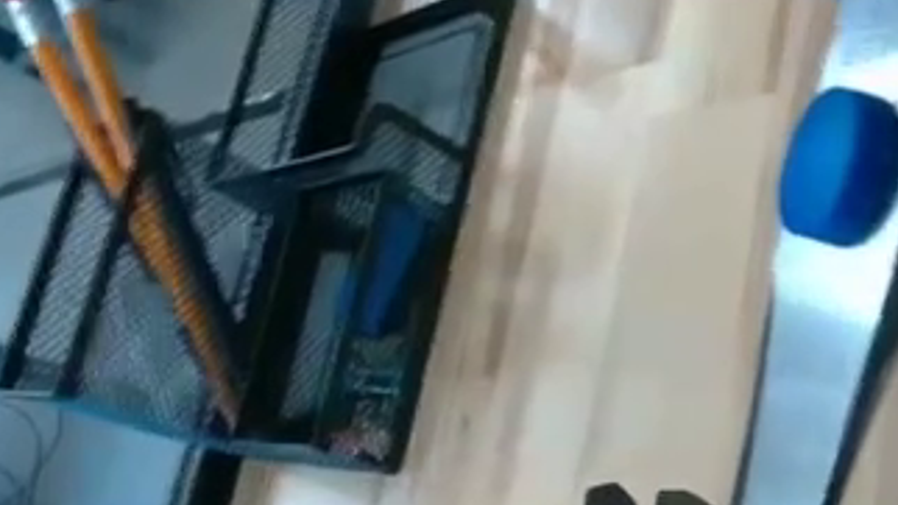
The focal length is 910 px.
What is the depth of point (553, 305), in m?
0.300
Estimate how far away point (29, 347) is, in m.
0.308
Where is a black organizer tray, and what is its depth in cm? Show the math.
Location: (310, 199)
Edges: (144, 133), (462, 216)
Size in pixels = sqrt((462 - 144)**2 + (216 - 133)**2) = 329 px
Real size ~ 11.1 cm
Distance = focal length * real size / size in pixels = 910 * 11.1 / 329 = 30.7 cm
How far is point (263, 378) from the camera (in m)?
0.346
